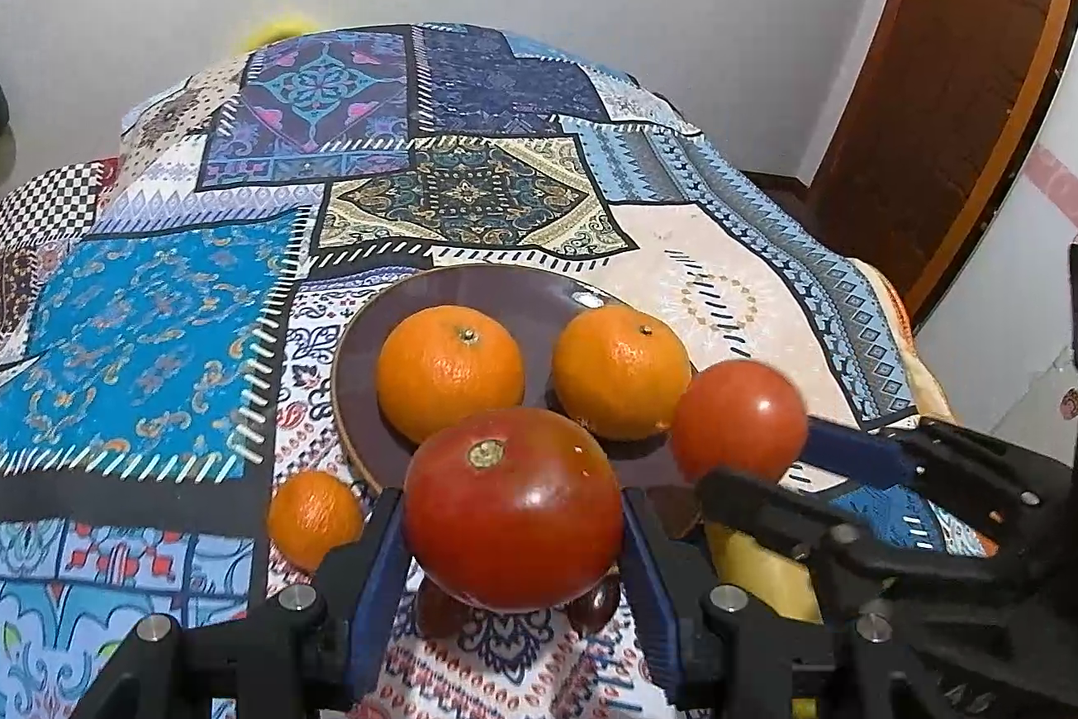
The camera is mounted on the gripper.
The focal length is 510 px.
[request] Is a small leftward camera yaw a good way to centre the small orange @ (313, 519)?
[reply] yes
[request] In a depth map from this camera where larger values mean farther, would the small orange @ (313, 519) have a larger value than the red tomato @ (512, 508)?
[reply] yes
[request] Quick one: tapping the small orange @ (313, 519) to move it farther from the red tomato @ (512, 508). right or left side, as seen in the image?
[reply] right
